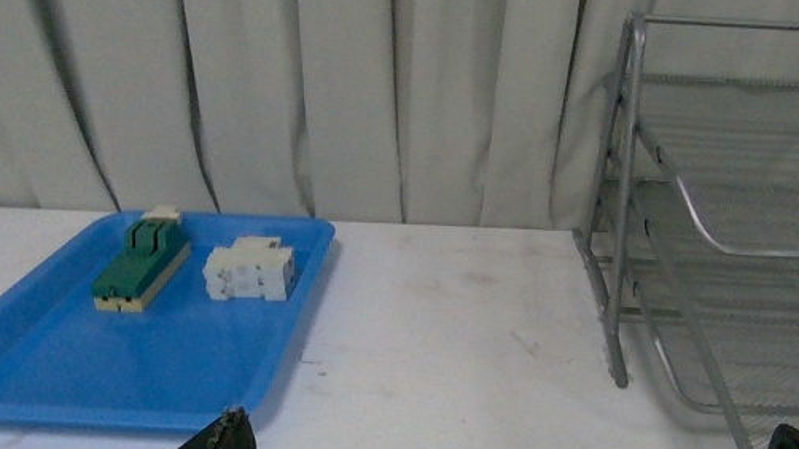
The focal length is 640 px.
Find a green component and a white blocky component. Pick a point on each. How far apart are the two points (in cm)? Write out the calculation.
Green component: pixel (153, 242), depth: about 60.8 cm
White blocky component: pixel (257, 266), depth: about 57.6 cm
Gap across the image: about 11.2 cm
Depth gap = 60.8 - 57.6 = 3.2 cm
Total distance = sqrt(gap across the image^2 + depth gap^2) = sqrt(11.2^2 + 3.2^2) = 11.6 cm
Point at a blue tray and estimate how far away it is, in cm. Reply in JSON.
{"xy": [40, 359], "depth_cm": 52.7}
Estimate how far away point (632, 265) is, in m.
0.595
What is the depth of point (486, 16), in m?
0.622
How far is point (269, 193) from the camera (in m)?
0.735
